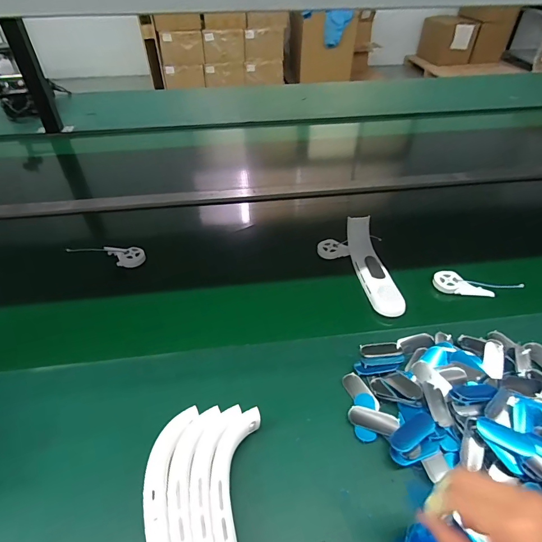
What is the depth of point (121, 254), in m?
0.673
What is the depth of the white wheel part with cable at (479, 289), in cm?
60.3
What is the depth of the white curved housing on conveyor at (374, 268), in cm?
61.7
